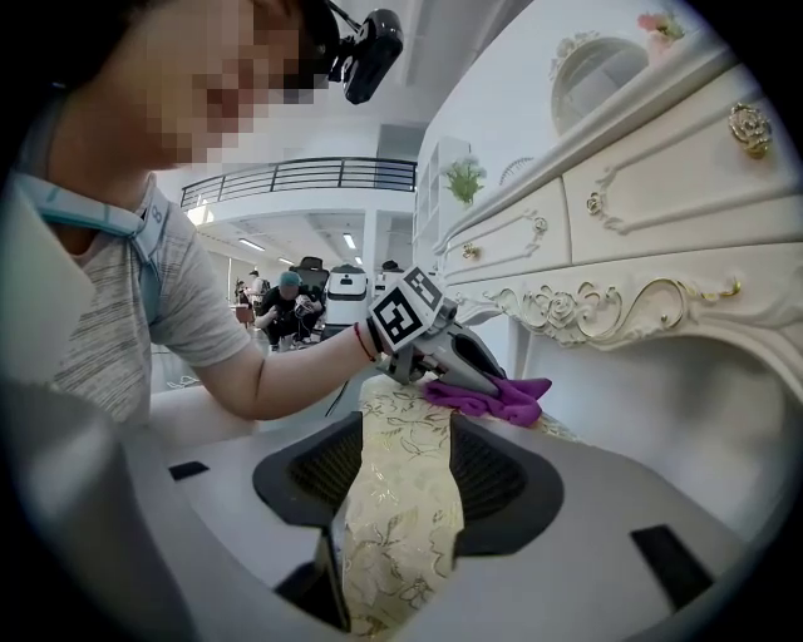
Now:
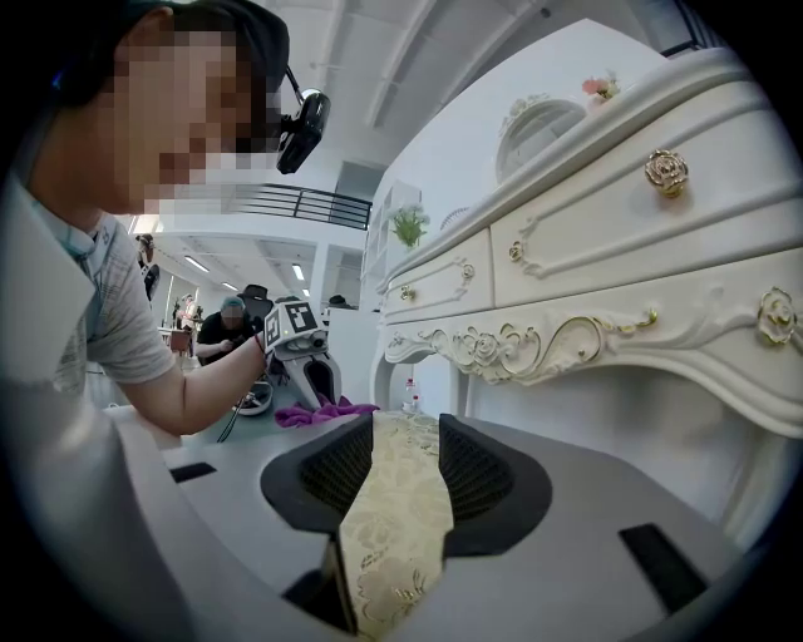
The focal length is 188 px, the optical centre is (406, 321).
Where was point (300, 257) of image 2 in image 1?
[350, 226]
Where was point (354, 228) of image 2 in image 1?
[401, 191]
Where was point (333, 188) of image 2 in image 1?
[374, 153]
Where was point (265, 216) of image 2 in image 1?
[311, 190]
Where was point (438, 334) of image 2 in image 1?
[506, 293]
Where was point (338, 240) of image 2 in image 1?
[385, 205]
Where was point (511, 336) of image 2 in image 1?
[590, 296]
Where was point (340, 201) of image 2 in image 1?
[383, 165]
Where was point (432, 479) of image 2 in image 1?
hidden
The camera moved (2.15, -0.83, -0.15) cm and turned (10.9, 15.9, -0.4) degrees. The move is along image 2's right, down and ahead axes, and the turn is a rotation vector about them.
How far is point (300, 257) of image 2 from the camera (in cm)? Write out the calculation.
Match in image 1: (350, 226)
Lens distortion: too large to triangulate
Estimated depth: about 386.8 cm
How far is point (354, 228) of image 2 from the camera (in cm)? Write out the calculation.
Match in image 1: (401, 191)
Lens distortion: too large to triangulate
Estimated depth: about 355.2 cm
